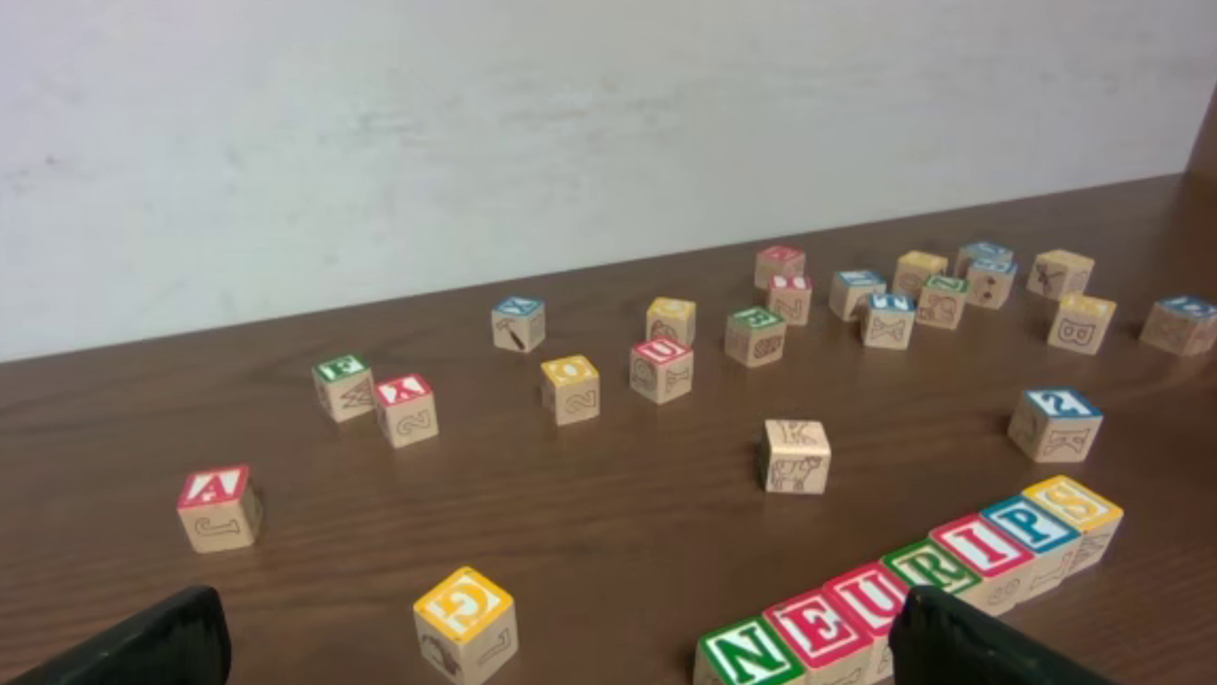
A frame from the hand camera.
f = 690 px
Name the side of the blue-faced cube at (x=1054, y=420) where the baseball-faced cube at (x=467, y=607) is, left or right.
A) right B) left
B) left
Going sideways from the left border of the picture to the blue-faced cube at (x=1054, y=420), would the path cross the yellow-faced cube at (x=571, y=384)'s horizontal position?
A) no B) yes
B) yes
